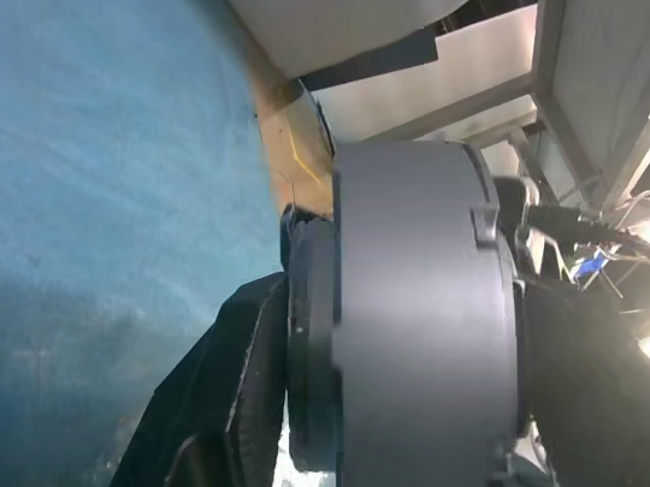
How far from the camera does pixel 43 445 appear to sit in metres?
0.145

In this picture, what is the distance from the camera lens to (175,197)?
0.281 metres

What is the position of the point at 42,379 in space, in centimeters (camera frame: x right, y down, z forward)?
(-9.1, 4.4, 15.3)

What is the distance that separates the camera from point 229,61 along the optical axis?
0.492 metres

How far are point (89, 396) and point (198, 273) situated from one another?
0.111 meters

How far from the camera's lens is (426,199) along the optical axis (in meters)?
0.090

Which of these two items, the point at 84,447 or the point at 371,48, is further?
the point at 371,48

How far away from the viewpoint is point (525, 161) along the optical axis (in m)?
1.051

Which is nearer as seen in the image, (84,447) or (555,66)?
(84,447)

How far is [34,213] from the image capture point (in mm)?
178

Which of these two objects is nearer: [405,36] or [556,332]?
[556,332]

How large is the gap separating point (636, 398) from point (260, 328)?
5.6cm

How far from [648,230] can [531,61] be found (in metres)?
0.397

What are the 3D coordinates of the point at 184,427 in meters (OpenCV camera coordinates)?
(-0.018, 0.024, 0.063)

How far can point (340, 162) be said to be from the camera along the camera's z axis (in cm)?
9.8

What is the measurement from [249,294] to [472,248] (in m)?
0.041

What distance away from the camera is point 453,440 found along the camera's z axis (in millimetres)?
75
